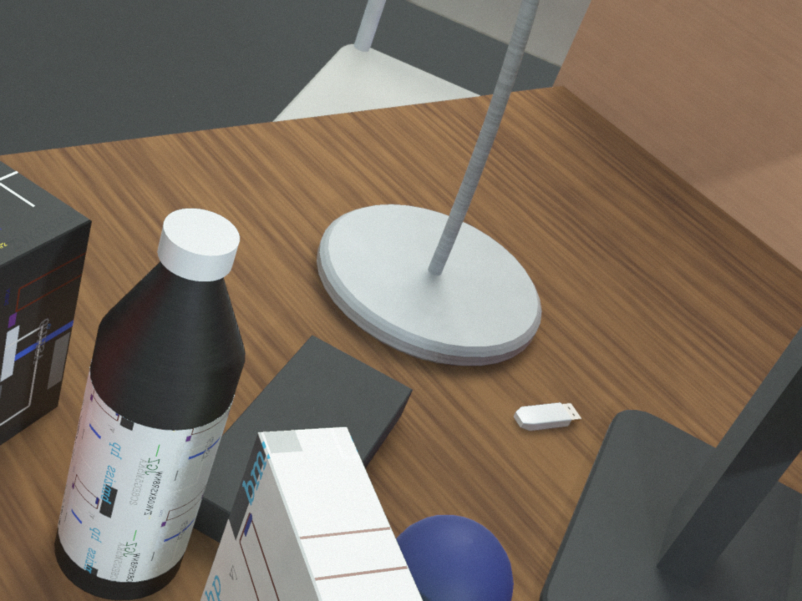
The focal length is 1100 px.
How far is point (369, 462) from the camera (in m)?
0.646
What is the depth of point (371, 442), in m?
0.626
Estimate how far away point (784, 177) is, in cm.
100.7
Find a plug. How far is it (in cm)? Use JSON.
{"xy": [546, 416], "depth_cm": 72.3}
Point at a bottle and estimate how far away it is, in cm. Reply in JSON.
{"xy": [153, 415], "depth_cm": 45.0}
